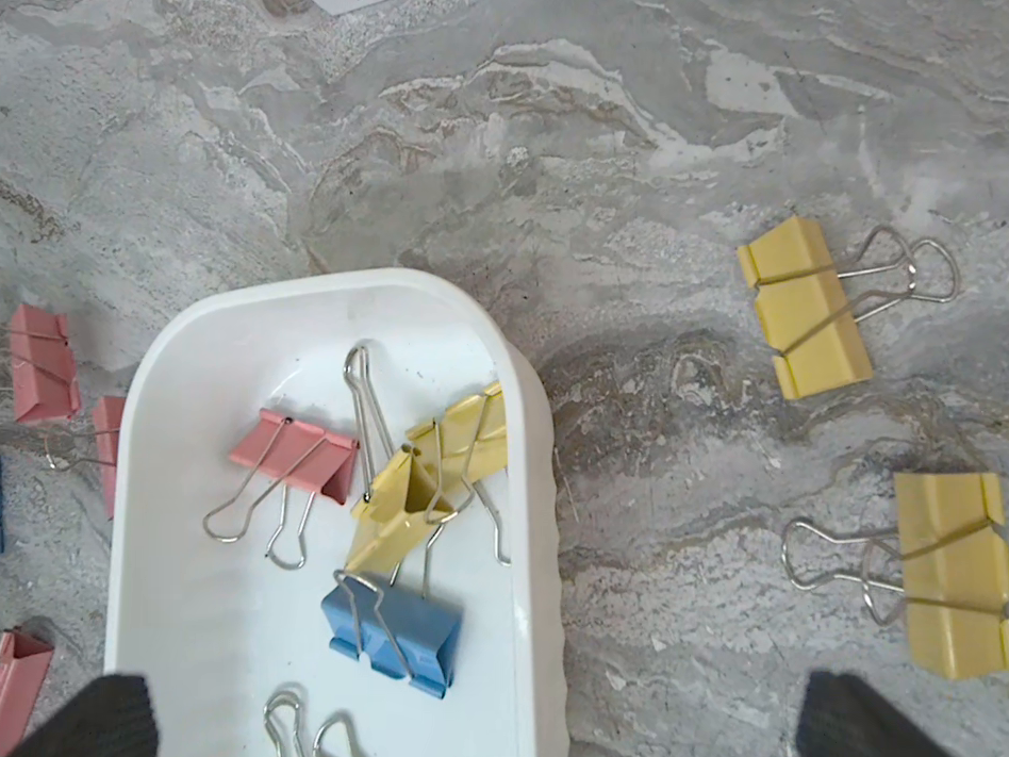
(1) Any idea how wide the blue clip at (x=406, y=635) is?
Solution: Roughly 3.1 centimeters
